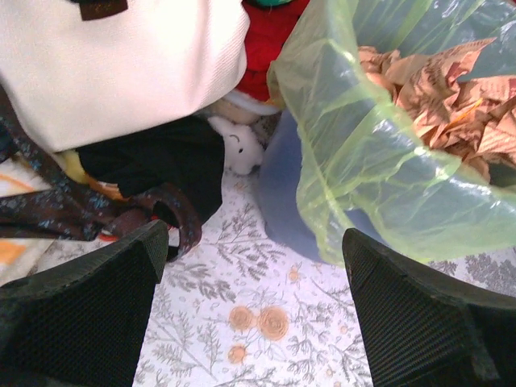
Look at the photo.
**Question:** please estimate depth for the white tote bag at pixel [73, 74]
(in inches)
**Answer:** Estimated at 12 in.

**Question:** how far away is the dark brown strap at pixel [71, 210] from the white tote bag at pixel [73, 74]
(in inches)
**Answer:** 5 in

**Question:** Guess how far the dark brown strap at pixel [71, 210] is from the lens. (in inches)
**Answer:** It's 12 in away.

